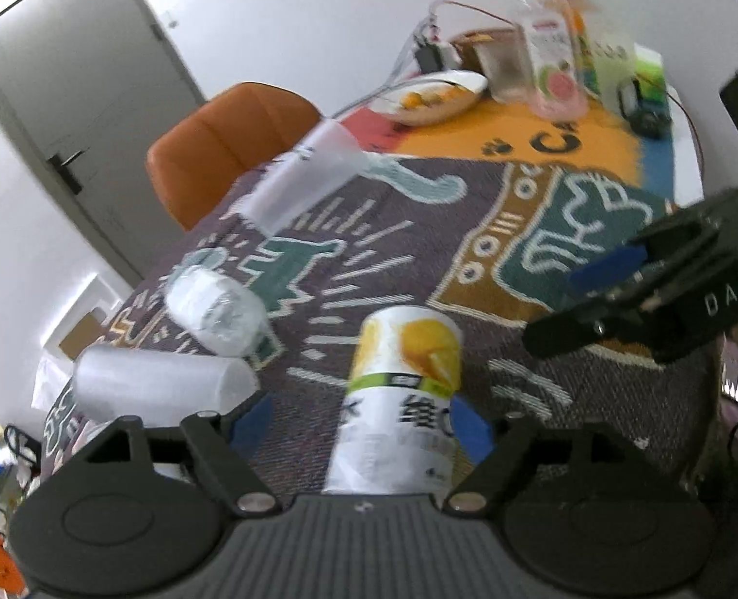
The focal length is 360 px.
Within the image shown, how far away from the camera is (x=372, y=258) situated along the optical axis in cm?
32.6

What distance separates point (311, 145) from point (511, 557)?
40.8 centimetres

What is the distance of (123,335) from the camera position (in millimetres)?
417

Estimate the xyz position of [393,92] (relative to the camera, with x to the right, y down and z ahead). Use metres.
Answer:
(0.045, -0.376, 0.576)

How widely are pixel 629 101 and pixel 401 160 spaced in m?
0.340

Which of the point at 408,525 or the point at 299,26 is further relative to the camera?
the point at 299,26

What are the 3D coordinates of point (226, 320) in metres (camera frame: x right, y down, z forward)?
(-0.114, 0.016, 0.273)

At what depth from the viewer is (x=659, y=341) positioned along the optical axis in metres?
0.089

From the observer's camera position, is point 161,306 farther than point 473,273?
Yes

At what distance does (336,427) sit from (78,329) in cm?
164.9

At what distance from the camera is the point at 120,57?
1.069 m

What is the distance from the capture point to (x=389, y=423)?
0.155m

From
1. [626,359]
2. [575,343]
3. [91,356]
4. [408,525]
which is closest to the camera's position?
[408,525]

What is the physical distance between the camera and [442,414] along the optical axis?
162mm

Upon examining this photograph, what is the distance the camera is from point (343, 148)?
0.387m

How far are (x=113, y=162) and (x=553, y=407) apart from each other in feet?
5.847

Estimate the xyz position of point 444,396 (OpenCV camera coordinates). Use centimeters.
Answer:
(3.7, 4.7, 16.9)

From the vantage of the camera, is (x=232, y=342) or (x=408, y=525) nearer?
(x=408, y=525)

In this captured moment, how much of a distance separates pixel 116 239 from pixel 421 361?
1.706 meters

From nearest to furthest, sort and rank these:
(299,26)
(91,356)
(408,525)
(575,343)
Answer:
1. (408,525)
2. (575,343)
3. (91,356)
4. (299,26)

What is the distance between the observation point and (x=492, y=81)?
47.1cm

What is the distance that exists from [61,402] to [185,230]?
43.2cm

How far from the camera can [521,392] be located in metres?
0.199
